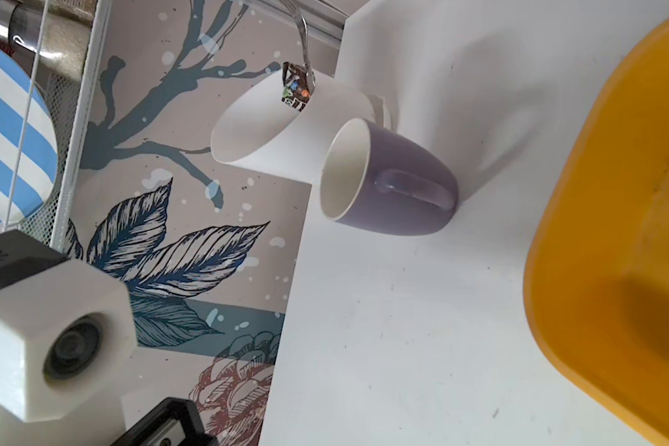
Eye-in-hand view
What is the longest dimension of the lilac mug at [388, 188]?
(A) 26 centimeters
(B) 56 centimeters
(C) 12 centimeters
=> (C)
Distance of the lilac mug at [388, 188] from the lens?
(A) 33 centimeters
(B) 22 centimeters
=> (A)
